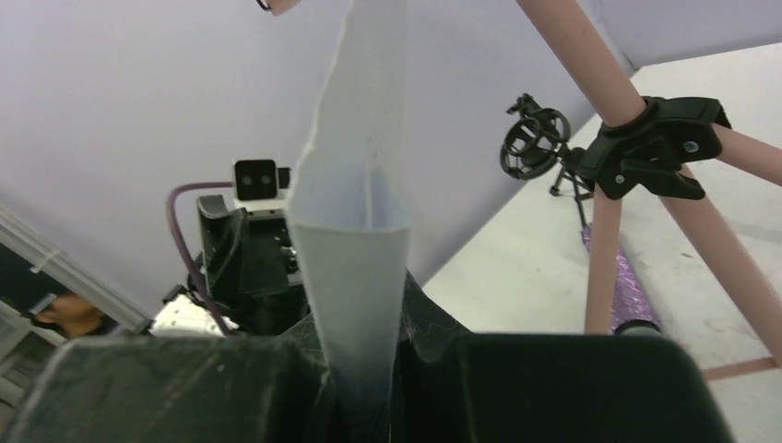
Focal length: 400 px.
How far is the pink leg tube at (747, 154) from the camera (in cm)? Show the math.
True size ≈ 1.3 cm
Endpoints: (742, 169), (754, 139)
Size in the image = √((754 - 742)² + (169 - 139)²) = 32 px
Depth = focal length · true size / size in the image = 400 · 1.3 / 32 = 16.2 cm
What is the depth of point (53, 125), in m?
0.661
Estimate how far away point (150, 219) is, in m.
0.721
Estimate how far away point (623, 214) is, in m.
0.540
